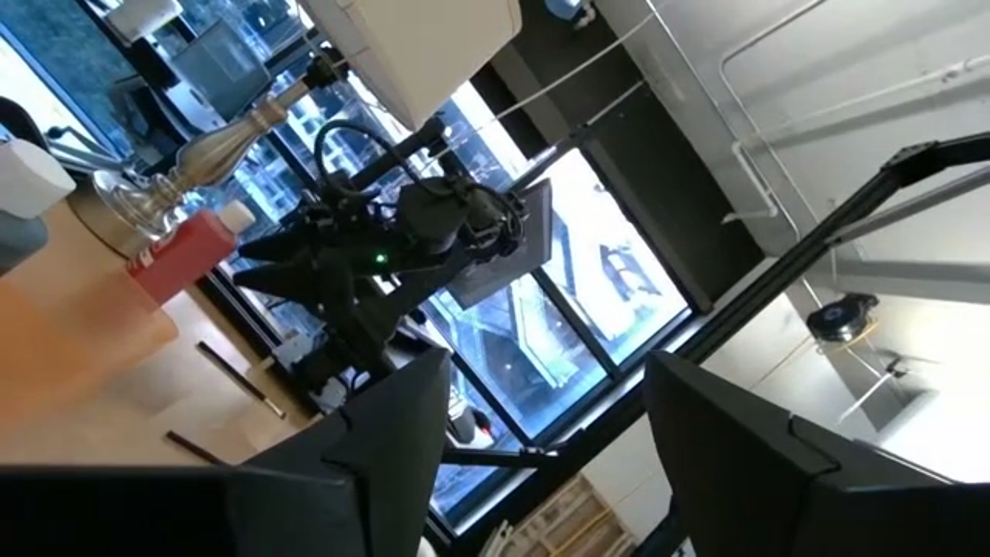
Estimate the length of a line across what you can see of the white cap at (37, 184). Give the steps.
Actual size ≈ 3.0 cm
Endpoints: (37, 147), (37, 215)
Size in the image = 215 - 147 = 68 px
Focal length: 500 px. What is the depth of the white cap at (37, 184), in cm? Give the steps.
Distance from the camera = focal length × actual size / size in the image = 500 × 3.0 / 68 = 22.1 cm
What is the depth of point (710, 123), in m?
3.425
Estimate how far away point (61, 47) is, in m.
2.887
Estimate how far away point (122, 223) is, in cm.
55.9
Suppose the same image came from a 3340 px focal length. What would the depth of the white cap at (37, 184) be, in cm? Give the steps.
Distance from the camera = focal length × actual size / size in the image = 3340 × 3.0 / 68 = 147.4 cm
